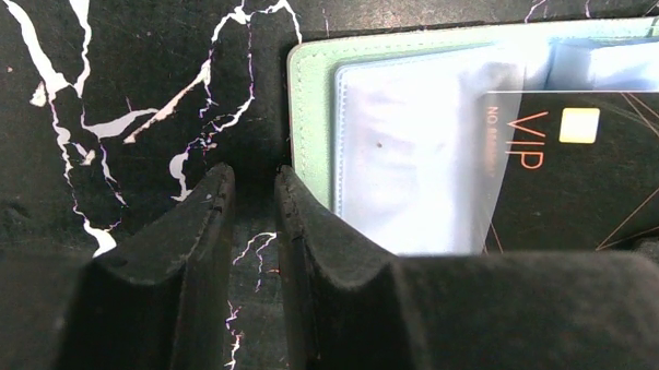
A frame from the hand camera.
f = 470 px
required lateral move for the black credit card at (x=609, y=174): right
